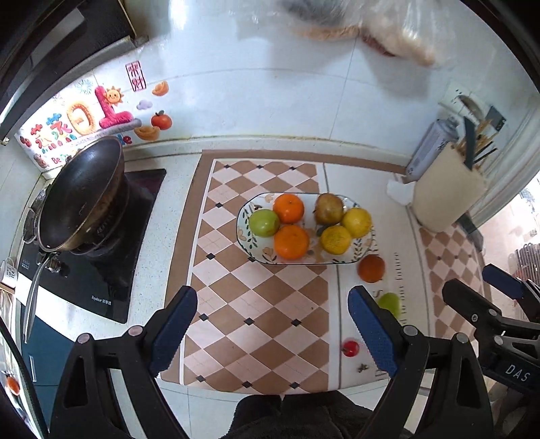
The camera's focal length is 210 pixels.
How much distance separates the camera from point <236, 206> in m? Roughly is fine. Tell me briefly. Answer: Roughly 0.45 meters.
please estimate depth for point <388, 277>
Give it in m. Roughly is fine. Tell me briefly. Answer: 0.38 meters, roughly.
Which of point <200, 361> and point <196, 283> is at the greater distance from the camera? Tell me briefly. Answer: Point <196, 283>, I'd say.
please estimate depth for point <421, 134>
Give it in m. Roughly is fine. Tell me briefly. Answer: Roughly 0.43 meters.
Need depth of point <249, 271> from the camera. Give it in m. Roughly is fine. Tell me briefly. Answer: About 0.38 meters from the camera.
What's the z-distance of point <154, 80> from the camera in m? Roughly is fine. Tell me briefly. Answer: Looks like 0.32 meters.
